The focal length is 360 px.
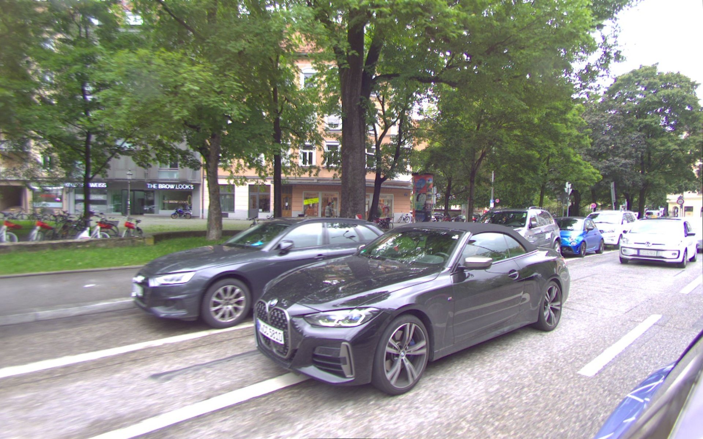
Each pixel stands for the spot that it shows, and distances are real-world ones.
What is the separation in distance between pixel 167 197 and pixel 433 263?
38.1 metres

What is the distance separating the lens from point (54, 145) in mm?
17739

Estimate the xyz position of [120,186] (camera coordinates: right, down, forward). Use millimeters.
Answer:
(-22261, -2778, 35744)

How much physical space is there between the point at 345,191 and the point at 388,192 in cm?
2405

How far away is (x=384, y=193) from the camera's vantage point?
122 feet

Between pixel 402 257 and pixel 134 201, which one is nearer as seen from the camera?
pixel 402 257

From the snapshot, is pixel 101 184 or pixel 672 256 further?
pixel 101 184

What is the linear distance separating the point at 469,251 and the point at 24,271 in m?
8.26

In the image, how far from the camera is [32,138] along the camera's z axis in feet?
55.5

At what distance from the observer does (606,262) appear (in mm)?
11557

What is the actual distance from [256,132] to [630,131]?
129 ft

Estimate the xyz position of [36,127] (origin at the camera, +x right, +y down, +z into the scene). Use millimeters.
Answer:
(-9269, -2520, 10840)

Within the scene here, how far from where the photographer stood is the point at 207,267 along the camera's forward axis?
4675 millimetres

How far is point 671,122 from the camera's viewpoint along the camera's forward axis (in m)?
38.1

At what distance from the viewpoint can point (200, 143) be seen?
12200 millimetres

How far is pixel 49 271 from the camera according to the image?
723cm

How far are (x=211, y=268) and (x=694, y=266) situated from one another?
13596 mm

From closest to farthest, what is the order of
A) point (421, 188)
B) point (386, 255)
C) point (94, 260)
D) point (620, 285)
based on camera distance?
point (386, 255) → point (620, 285) → point (94, 260) → point (421, 188)

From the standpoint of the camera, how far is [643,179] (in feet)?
115

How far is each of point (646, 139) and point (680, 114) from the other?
4.47 m

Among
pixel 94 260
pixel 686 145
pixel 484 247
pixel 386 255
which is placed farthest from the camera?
pixel 686 145

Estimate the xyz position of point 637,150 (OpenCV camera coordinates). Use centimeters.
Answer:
(3067, -656, 3834)

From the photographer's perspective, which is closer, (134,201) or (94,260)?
(94,260)
